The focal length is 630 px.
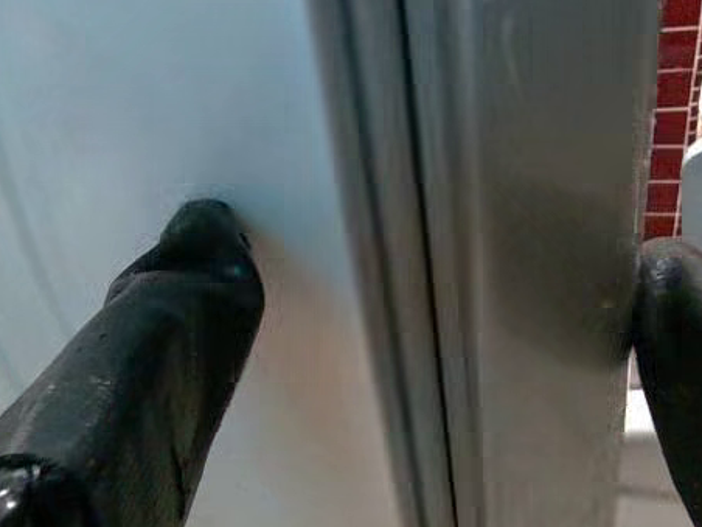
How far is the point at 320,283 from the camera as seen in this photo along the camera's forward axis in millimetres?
92

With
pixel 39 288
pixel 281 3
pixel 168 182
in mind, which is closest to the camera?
pixel 281 3

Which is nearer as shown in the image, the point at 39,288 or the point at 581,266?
the point at 581,266

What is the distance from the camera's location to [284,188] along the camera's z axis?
0.283 feet

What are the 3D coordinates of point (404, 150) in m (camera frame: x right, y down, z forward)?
(0.007, -0.014, 0.076)

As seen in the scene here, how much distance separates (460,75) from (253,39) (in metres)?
0.026

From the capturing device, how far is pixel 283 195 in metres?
0.087

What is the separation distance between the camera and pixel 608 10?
7.2 centimetres

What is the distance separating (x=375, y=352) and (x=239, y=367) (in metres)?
0.020

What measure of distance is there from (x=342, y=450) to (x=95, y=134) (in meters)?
0.067

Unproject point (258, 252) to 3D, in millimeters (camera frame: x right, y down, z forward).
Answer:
(-14, -2, 95)

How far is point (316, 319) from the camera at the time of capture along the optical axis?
3.82 inches

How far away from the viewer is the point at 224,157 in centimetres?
9.0

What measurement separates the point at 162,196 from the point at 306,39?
0.040 meters

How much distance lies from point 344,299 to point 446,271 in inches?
0.67

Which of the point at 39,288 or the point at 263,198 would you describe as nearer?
the point at 263,198

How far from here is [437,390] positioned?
0.098 m

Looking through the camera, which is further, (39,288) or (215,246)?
(39,288)

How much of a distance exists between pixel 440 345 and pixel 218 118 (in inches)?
1.75

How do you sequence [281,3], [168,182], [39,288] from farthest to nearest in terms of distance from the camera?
[39,288], [168,182], [281,3]

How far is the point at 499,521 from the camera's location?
10.9cm

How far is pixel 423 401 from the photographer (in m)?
0.098

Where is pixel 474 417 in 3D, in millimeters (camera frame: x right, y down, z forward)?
(19, 23, 95)
